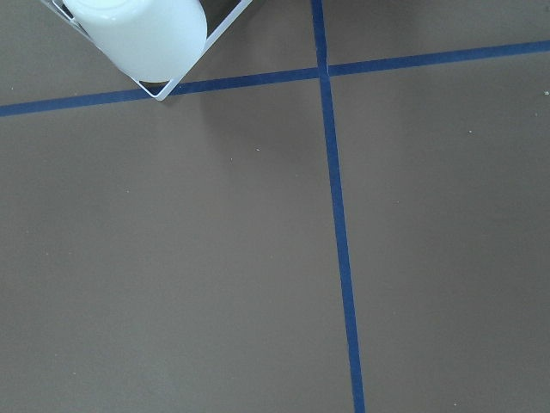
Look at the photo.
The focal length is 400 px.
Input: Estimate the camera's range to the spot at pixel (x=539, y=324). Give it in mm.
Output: Close to 365 millimetres.
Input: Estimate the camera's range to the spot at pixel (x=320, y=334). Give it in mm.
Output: Close to 371 millimetres.
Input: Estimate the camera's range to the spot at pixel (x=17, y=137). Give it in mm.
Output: Close to 373 millimetres.
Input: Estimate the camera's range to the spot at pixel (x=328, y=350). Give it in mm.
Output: Close to 372 millimetres.
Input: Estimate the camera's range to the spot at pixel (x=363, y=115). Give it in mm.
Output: Close to 363 millimetres.
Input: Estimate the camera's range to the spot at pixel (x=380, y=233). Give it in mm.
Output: Close to 367 millimetres.
